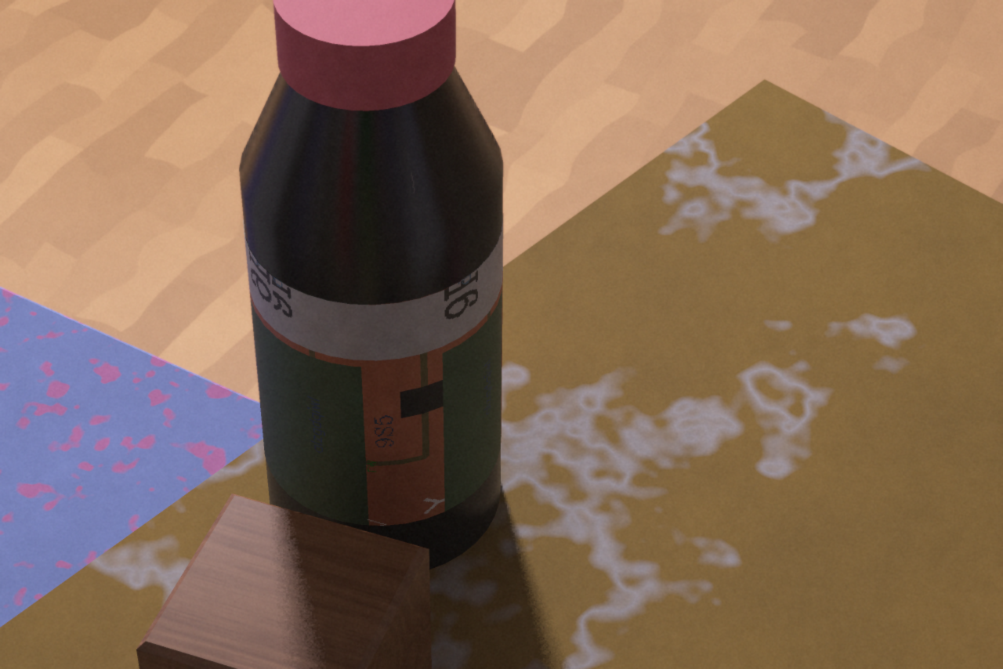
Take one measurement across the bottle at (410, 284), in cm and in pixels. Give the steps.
Actual size ≈ 4.5 cm
Edge pixels: (249, 284), (502, 284)
Size in pixels = 502 − 249 = 253 px
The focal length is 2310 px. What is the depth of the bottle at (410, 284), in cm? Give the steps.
Depth = focal length × actual size ÷ size in pixels = 2310 × 4.5 ÷ 253 = 41.1 cm
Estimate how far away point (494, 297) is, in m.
0.414
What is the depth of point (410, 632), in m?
0.403
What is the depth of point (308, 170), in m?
0.384
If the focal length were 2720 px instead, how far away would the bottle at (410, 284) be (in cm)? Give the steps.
Depth = focal length × actual size ÷ size in pixels = 2720 × 4.5 ÷ 253 = 48.4 cm
